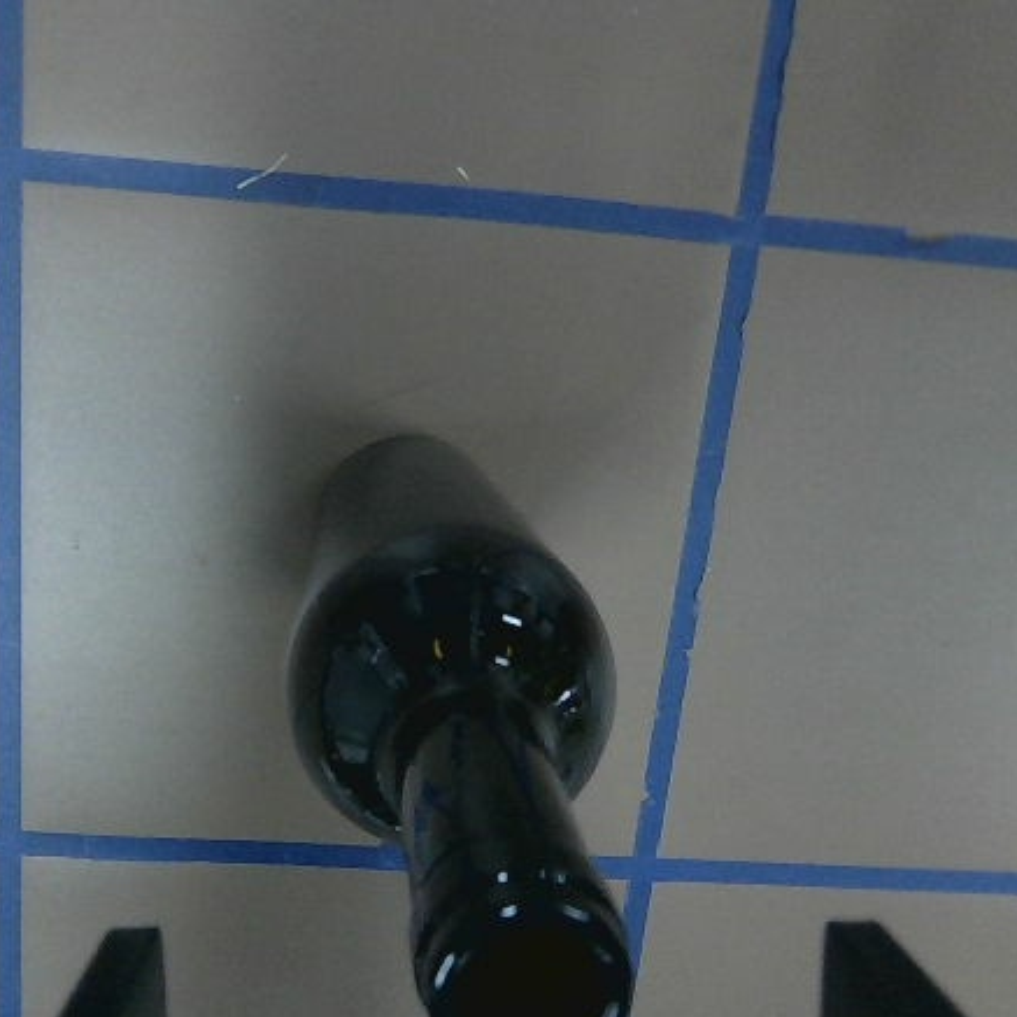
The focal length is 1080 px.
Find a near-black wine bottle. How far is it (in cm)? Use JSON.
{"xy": [450, 680], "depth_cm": 20.6}
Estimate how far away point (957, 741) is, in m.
0.413
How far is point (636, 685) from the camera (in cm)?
39.9
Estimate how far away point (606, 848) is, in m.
0.416
